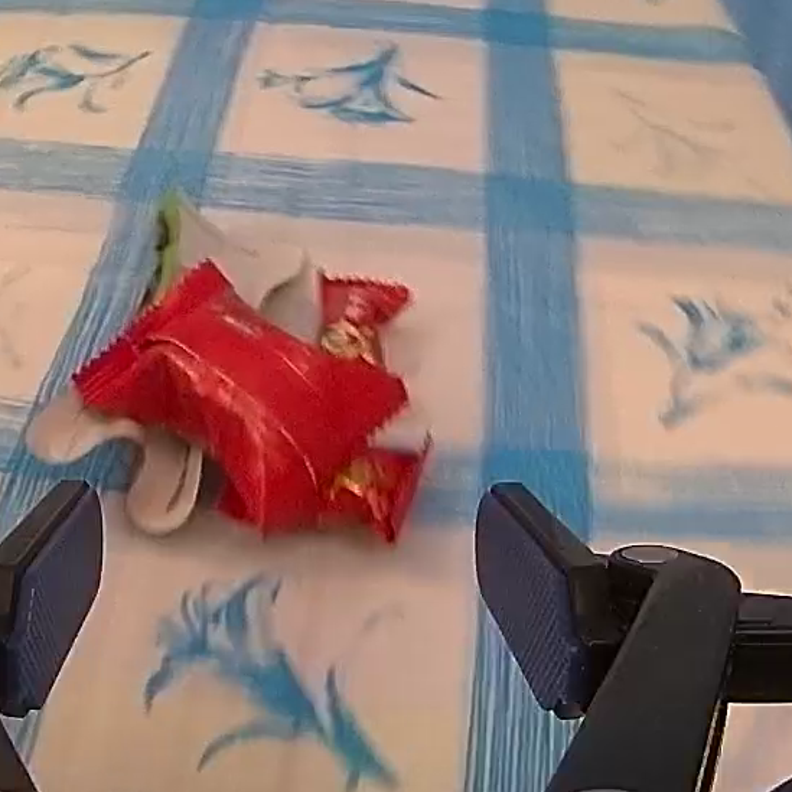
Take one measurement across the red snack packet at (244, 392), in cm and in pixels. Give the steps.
Physical size ~ 6.2 cm
Edge pixels: (140, 317), (343, 465)
Size in pixels = sqrt((343 - 140)**2 + (465 - 317)**2) = 251 px
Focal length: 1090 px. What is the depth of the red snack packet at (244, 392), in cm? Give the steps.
Depth = focal length * physical size / size in pixels = 1090 * 6.2 / 251 = 26.9 cm
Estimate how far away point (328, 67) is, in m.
0.408
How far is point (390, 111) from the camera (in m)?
0.388
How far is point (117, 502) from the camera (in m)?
0.269
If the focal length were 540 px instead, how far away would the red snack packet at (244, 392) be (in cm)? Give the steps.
Depth = focal length * physical size / size in pixels = 540 * 6.2 / 251 = 13.3 cm
